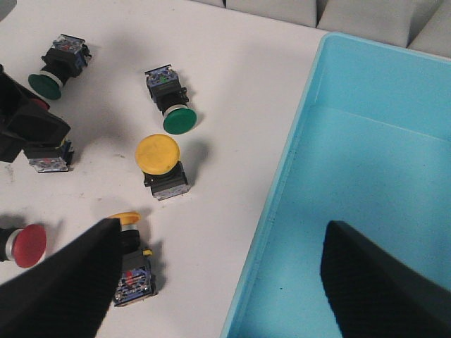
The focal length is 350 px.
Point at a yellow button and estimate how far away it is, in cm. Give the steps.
Position in the image: (157, 155)
Edge pixels: (135, 154), (179, 154)
Size in pixels = 179 - 135 = 44 px
Real size ~ 3.8 cm
Distance = focal length * real size / size in pixels = 350 * 3.8 / 44 = 30.2 cm
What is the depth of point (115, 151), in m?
0.392
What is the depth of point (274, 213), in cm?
35.0
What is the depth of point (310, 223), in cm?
34.8
